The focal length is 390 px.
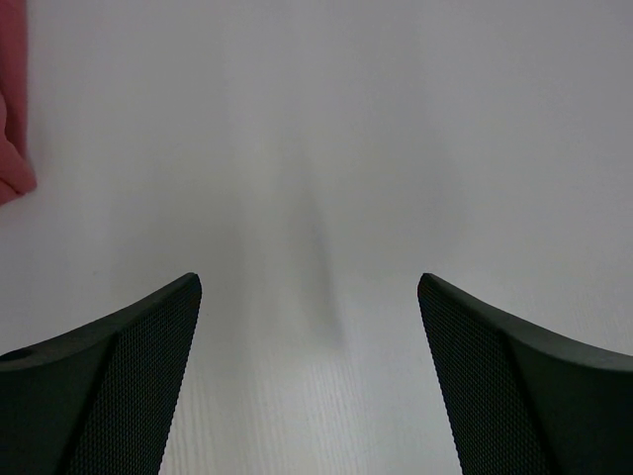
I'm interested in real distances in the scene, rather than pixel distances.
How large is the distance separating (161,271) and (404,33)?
280 mm

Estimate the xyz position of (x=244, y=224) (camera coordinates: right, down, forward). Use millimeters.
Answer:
(-54, -12, 289)

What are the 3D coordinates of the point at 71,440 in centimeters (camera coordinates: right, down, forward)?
(-4.6, 3.7, 7.1)

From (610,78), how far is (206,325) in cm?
40.7

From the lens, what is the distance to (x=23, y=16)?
299 mm

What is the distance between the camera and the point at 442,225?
1.002 feet

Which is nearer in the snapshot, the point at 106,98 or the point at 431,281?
the point at 431,281

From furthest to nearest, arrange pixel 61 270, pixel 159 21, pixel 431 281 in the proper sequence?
pixel 159 21, pixel 61 270, pixel 431 281

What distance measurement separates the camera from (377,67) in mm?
324

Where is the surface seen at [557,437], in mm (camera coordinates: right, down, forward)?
(42, 35, 68)

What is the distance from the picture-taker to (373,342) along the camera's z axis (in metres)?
0.285

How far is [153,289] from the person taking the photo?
0.900 ft

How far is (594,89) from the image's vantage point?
343mm

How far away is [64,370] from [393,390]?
249mm

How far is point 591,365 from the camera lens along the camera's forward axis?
2.60 inches

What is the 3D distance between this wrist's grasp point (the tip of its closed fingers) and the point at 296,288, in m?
0.137

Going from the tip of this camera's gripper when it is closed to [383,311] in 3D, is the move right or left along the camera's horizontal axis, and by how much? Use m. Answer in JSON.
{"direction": "right", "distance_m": 0.052}

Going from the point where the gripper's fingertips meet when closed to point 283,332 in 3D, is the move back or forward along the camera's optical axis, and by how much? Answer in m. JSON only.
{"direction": "forward", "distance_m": 0.130}

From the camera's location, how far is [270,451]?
265mm

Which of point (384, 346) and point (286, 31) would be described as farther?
point (286, 31)

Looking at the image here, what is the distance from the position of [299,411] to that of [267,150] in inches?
7.59

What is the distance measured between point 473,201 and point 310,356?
177mm

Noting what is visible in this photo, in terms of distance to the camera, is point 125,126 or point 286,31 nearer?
point 125,126

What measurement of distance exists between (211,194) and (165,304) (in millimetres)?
185

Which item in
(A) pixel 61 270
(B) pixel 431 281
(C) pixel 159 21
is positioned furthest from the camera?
(C) pixel 159 21

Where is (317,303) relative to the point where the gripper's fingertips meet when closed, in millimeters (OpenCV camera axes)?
(4, 28, 136)

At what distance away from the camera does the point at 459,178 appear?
0.314m
